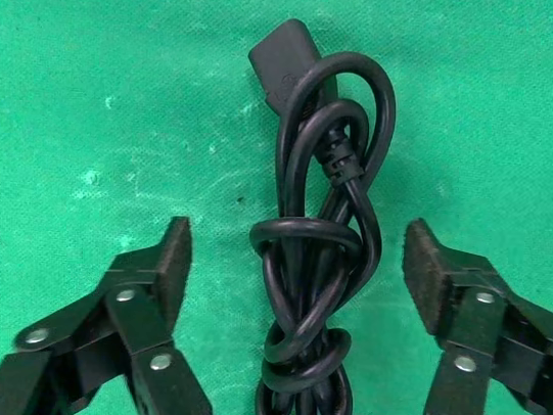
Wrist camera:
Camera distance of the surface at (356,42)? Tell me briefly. 0.175m, roughly.
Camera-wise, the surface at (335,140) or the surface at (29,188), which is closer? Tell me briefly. the surface at (335,140)
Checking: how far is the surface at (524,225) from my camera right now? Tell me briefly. I'd estimate 0.190m.
